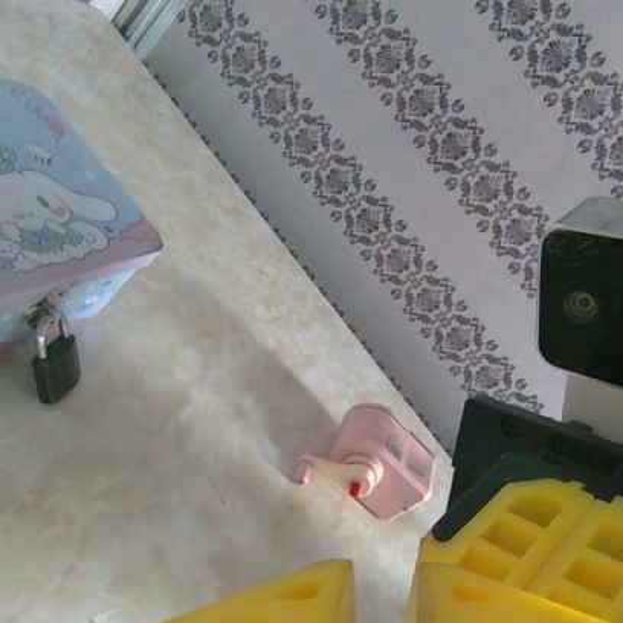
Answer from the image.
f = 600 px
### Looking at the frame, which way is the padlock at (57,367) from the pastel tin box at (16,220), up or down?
Down.

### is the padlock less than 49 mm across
Yes.

